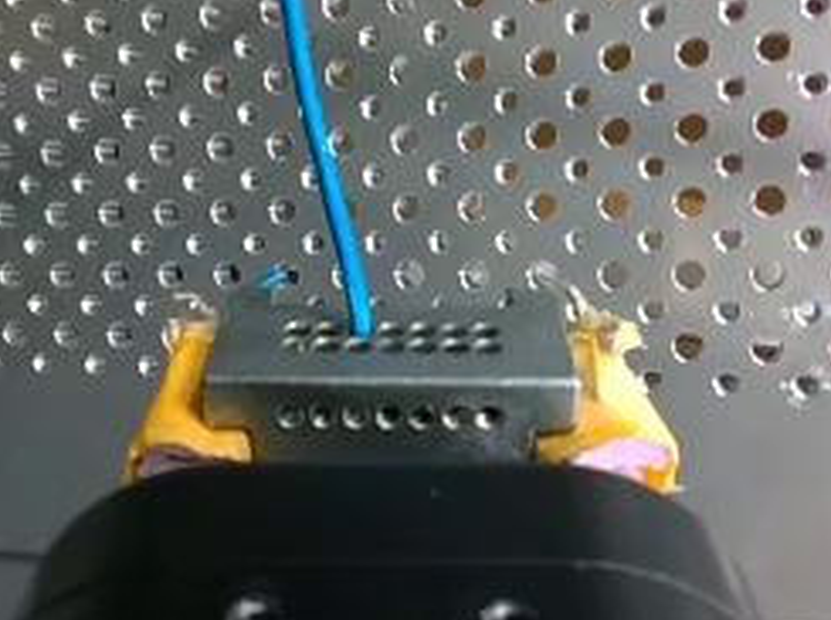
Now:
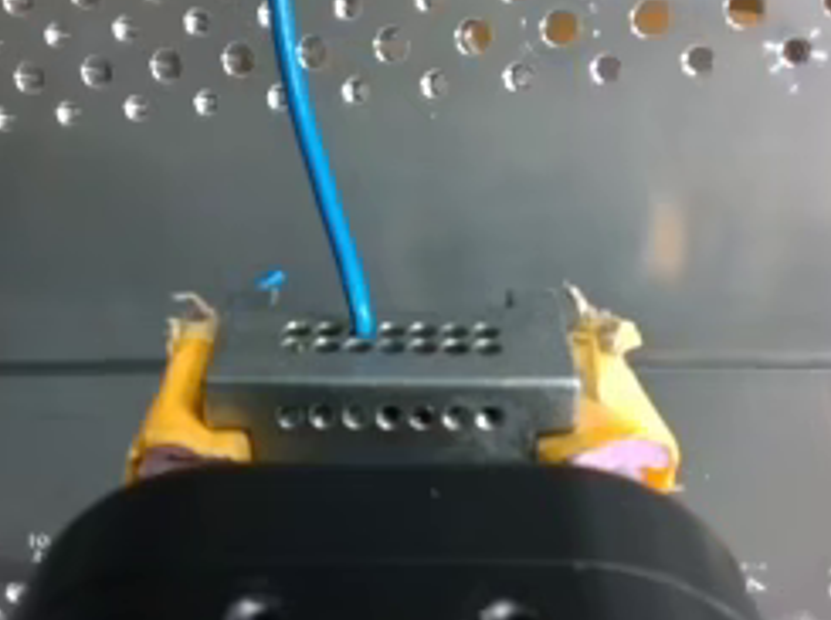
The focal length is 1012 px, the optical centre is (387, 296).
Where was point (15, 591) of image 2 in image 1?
out of view
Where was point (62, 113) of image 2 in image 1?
hidden
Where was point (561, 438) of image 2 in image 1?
moved
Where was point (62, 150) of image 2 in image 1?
hidden
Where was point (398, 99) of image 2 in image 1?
hidden
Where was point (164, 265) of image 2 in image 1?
hidden
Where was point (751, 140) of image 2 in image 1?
[768, 451]
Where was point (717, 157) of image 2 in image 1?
[740, 462]
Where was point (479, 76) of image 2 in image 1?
hidden
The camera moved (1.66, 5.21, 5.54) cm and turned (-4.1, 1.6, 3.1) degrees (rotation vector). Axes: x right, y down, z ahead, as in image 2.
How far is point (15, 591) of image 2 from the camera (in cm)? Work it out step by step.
Same point in image 1: out of view, so can't triangulate
Depth ~ 30.7 cm
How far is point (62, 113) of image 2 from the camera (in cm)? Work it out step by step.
Same point in image 1: hidden, so can't triangulate
Depth ~ 27.3 cm
